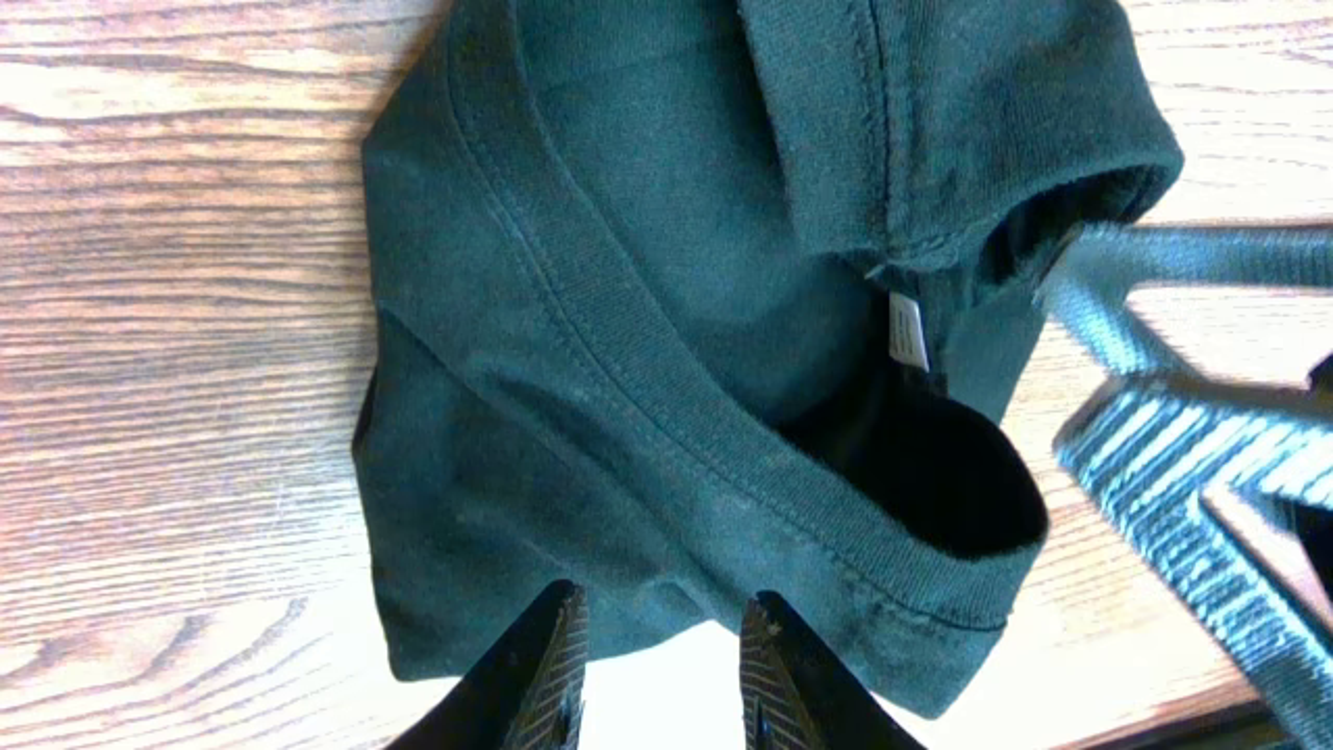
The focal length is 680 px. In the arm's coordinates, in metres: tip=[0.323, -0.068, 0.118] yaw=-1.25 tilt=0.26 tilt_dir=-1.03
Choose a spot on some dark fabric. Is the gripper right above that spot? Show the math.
Dark fabric: pixel (650, 434)
Going straight down, the gripper lands at: (588, 408)
Offset right in the picture ≈ 0.013 m
Offset up in the picture ≈ -0.004 m
Picture right, in the arm's axes = (cos(yaw), sin(yaw)) = (cos(-1.25), sin(-1.25)) = (0.315, -0.949)
Picture up, in the arm's axes = (-sin(yaw), cos(yaw)) = (0.949, 0.315)
Move = offset right × picture right + offset up × picture up = 0.013 × (0.315, -0.949) + (-0.004) × (0.949, 0.315) = (0.000, -0.014) m
Goal = tip + move = (0.323, -0.068) + (0.000, -0.014) = (0.323, -0.082) m
Length of the move = √(0.000² + (-0.014)²) = 0.014 m
Lined up (within 0.02 m)? 0.014 < 0.02, so yes
